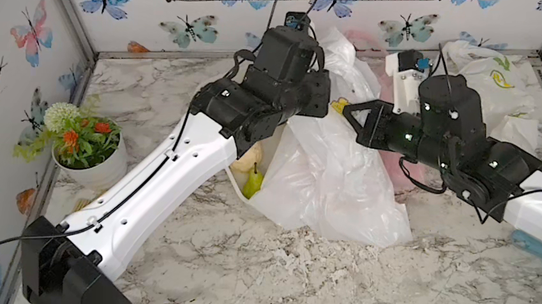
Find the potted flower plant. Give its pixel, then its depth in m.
(87, 152), 0.854 m
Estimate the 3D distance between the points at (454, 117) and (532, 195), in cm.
11.4
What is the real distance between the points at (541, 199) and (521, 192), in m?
0.020
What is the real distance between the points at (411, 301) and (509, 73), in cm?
55.5
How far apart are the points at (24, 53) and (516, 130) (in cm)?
100.8
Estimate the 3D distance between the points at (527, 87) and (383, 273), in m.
0.603
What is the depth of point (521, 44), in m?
1.264
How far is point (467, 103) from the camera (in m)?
0.548
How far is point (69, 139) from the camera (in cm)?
83.7
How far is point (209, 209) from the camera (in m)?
0.961
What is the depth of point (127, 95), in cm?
115.3
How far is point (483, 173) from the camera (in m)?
0.544
